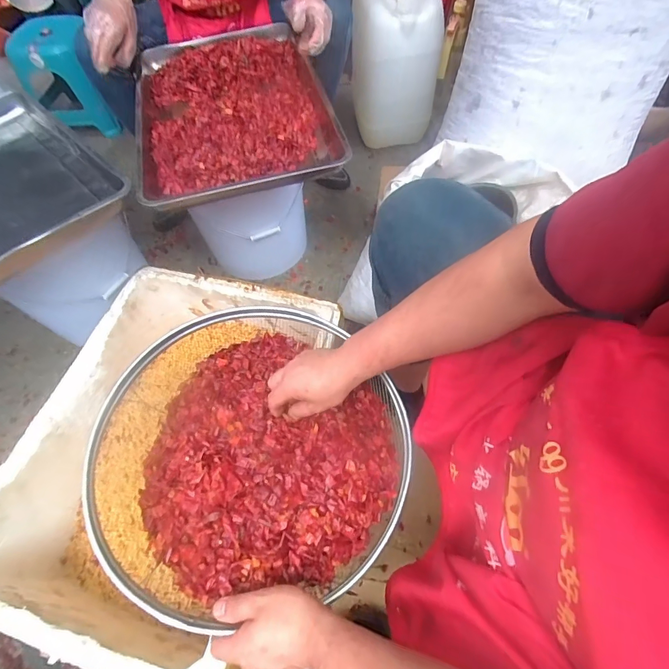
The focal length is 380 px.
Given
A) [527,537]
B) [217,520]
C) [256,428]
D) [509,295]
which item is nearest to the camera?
[527,537]

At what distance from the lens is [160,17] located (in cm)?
95.6

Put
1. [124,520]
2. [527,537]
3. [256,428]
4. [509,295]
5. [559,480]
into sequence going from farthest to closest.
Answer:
[124,520] > [256,428] > [509,295] > [527,537] > [559,480]

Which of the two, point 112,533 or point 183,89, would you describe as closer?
point 112,533

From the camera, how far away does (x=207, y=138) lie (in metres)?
0.731

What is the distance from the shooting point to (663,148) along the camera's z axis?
0.249m

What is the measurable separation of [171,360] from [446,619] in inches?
25.57

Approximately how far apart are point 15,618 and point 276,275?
2.730 ft

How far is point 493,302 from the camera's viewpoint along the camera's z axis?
385 mm

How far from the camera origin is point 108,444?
72.8 cm

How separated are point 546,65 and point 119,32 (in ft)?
2.955

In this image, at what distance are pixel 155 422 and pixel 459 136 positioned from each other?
1.014m

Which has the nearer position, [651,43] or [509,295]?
[509,295]

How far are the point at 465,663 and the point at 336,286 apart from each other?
0.854 m

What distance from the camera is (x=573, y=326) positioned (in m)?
0.388

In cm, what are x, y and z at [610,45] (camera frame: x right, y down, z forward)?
(60.3, -63.3, 83.8)

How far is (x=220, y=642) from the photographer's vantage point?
38.7cm

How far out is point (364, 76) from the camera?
1178 millimetres

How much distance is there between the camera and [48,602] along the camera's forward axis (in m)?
0.543

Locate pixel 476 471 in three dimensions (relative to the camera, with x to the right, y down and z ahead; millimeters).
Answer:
(147, 142, 395)

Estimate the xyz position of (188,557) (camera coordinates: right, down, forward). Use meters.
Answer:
(-0.170, 0.260, 0.446)

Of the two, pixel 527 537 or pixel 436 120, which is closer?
pixel 527 537

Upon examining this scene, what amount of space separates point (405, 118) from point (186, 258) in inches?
34.71
